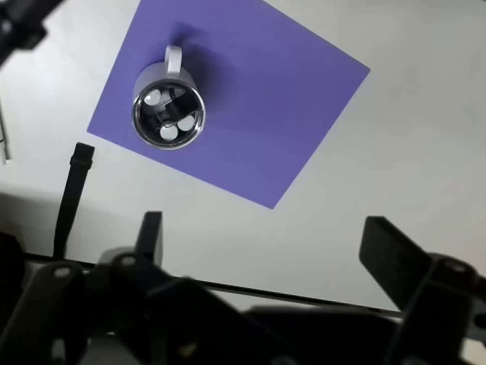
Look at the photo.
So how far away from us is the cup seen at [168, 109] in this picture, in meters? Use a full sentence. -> The z-distance from the camera to the cup seen at [168, 109] is 0.434 meters.
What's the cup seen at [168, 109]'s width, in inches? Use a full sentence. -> The cup seen at [168, 109] is approximately 3.1 inches in width.
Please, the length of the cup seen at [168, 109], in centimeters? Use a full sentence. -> Tip to tip, the cup seen at [168, 109] measures about 11.3 centimeters.
